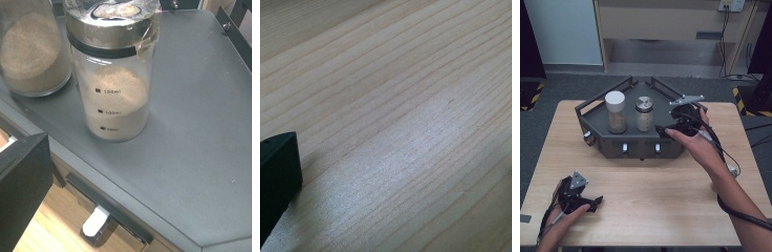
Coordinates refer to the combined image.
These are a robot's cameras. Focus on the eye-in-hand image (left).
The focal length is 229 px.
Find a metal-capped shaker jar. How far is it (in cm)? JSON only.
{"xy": [114, 79], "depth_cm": 13.7}
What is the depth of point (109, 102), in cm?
15.1
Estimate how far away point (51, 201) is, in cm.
26.9
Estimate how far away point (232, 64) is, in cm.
25.7
